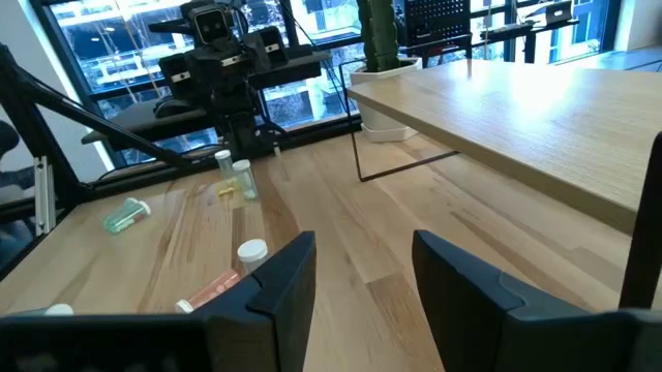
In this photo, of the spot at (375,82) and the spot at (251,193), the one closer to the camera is the spot at (375,82).
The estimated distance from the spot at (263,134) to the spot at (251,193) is 23 centimeters.
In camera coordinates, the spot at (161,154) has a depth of 68 centimeters.
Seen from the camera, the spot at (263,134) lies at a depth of 73 centimeters.
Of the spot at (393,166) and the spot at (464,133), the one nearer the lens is the spot at (464,133).
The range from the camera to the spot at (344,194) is 50 centimeters.
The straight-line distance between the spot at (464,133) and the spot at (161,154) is 64 centimeters.
